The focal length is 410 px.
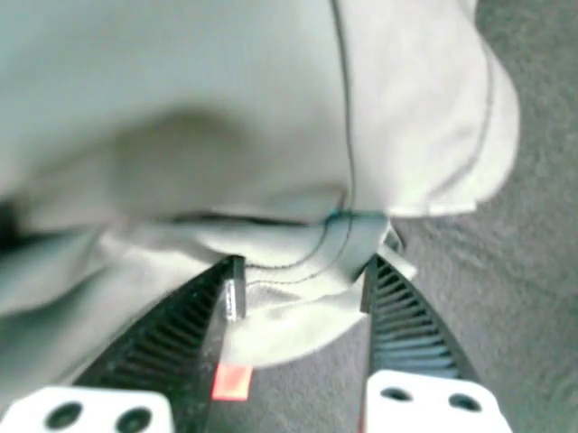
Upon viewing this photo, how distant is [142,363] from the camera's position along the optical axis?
9.8cm

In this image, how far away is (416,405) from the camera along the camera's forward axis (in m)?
0.08

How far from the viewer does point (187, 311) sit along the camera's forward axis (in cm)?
11.8

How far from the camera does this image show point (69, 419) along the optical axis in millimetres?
81

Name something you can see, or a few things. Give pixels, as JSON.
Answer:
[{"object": "grey shirt", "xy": [272, 118]}]

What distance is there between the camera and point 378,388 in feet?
0.29

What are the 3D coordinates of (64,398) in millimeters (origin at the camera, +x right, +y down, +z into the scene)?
(-43, 37, 82)

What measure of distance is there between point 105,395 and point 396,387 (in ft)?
0.20

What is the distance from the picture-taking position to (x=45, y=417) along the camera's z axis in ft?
0.25

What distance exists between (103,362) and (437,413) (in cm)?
7.3

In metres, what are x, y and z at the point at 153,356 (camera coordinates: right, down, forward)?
(-0.031, 0.035, 0.100)

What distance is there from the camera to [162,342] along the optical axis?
10.5 centimetres

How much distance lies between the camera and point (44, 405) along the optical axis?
0.08 meters
